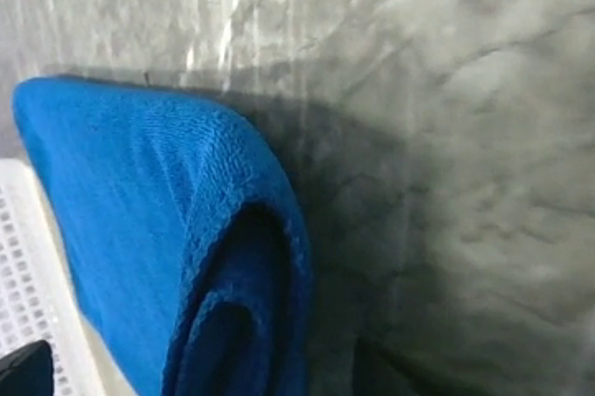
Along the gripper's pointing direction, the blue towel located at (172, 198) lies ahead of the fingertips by 7 centimetres.
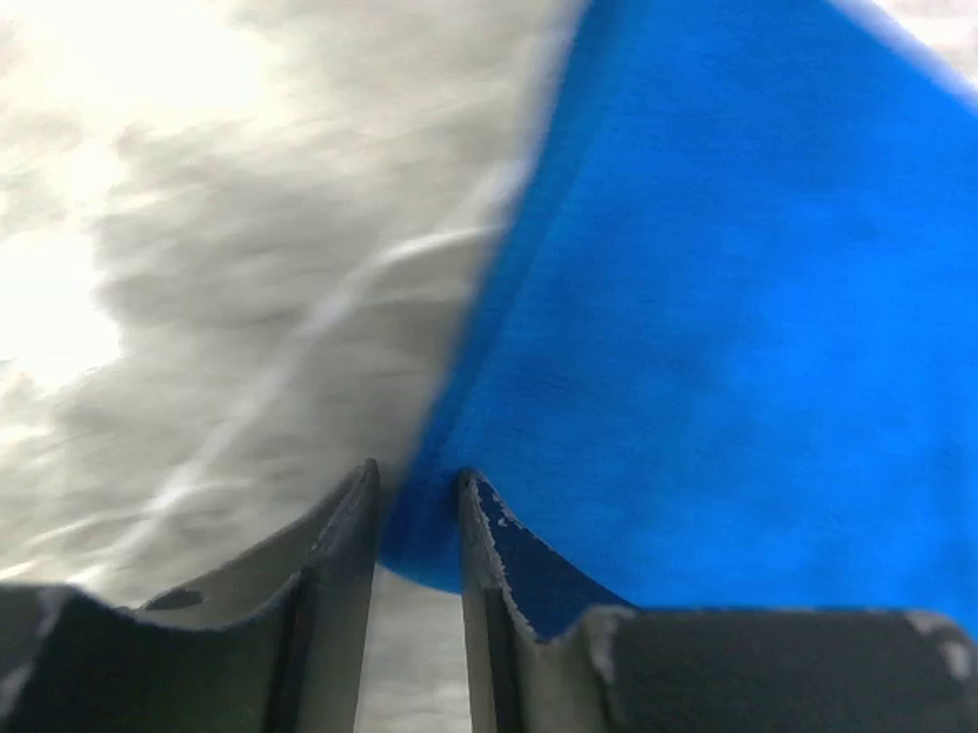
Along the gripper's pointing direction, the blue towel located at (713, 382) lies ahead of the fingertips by 3 centimetres.
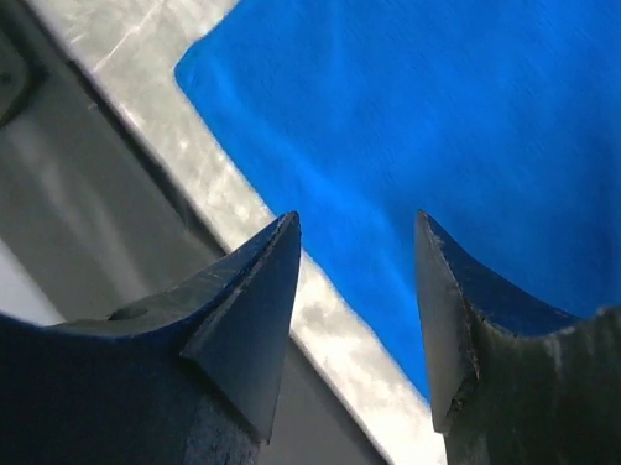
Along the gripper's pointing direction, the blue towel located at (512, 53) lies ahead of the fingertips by 6 centimetres.
